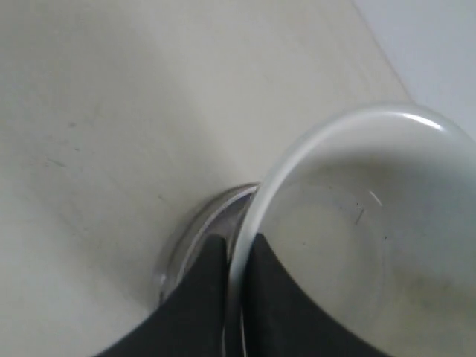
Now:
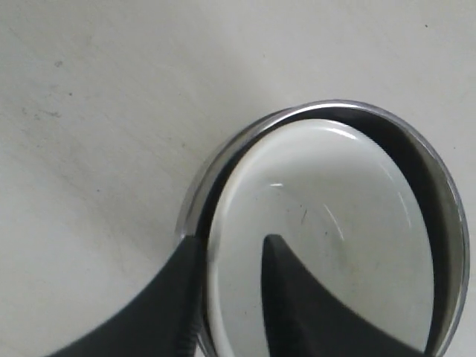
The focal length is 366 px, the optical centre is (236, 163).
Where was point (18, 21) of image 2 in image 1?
[43, 88]
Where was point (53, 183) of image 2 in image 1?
[51, 221]
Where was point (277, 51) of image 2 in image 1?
[238, 132]
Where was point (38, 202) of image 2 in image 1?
[36, 236]
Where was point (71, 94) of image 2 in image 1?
[77, 149]
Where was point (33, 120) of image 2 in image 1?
[43, 168]
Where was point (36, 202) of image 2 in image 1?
[35, 236]
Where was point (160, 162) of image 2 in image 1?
[140, 211]
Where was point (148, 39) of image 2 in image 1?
[143, 112]
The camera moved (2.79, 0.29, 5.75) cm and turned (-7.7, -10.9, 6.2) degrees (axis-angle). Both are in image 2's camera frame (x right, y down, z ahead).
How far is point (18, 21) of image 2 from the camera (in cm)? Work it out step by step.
In image 1: (43, 88)
Lens distortion: small
Without the rotation = (43, 88) rotated by (7.7, 10.9, -6.2) degrees = (111, 60)
Shift in x = 111 - 18 = 93 px
Pixels from centre = 111 - 236 = -125 px
Depth = (focal length * move right - pixels from centre * move ahead) / shift = (366 * 2.79 - (-125) * 5.75) / 93 = (1021.14 - (-718.75)) / 93 = 1739.89 / 93 = 18.7 cm
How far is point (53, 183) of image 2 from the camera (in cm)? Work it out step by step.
In image 1: (51, 221)
Lens distortion: small
Without the rotation = (51, 221) rotated by (7.7, 10.9, -6.2) degrees = (138, 183)
Shift in x = 138 - 53 = 85 px
Pixels from centre = 138 - 236 = -98 px
Depth = (focal length * move right - pixels from centre * move ahead) / shift = (366 * 2.79 - (-98) * 5.75) / 85 = (1021.14 - (-563.5)) / 85 = 1584.64 / 85 = 18.6 cm
